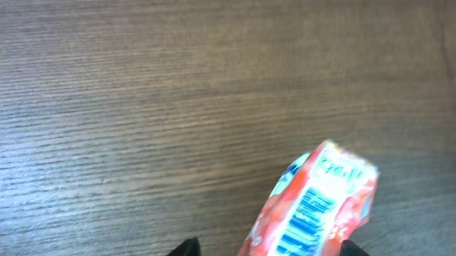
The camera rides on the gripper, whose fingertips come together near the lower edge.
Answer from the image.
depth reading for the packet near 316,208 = 9.2 centimetres
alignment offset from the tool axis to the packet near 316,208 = 1.6 centimetres to the right and 1.6 centimetres up
